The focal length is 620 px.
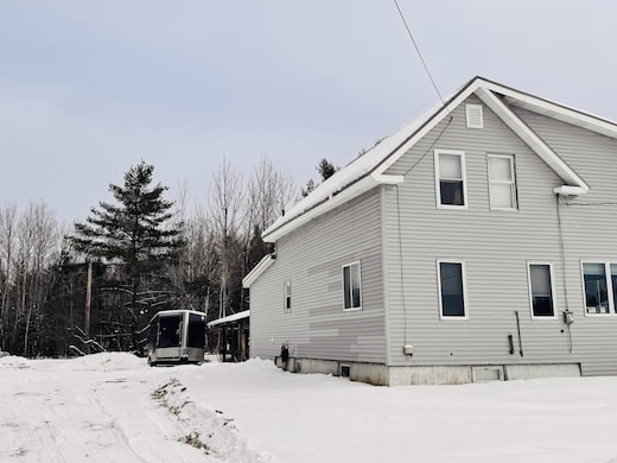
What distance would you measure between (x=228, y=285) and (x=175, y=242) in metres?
5.27

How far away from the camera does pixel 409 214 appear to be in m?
14.5

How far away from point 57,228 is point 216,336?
21.3m

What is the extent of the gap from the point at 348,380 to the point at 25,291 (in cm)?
4373

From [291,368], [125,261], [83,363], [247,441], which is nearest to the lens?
[247,441]

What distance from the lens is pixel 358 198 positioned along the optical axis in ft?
51.5

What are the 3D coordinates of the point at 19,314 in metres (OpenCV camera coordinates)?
(-23.34, 6.66, 49.53)

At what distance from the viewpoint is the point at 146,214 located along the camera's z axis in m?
44.5

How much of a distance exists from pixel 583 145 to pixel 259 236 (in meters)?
29.5

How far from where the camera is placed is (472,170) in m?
15.3

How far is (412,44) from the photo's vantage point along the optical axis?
1154 centimetres

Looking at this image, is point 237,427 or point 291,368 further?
point 291,368

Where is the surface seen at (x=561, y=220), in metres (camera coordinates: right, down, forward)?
(6.36, -0.29, 15.61)

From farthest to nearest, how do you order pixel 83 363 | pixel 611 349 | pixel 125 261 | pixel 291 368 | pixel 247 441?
pixel 125 261 → pixel 83 363 → pixel 291 368 → pixel 611 349 → pixel 247 441

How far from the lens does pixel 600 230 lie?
627 inches

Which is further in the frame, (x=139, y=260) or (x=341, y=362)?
(x=139, y=260)

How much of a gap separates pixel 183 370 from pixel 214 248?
22.9m

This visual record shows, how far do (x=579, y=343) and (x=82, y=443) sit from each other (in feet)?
38.1

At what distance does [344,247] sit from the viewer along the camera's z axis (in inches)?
645

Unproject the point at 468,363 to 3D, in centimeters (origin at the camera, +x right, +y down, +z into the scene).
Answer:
(365, 302, 1428)

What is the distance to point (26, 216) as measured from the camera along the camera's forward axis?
179 ft

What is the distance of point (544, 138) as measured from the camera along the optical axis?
16161mm

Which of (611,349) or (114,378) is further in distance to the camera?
(114,378)
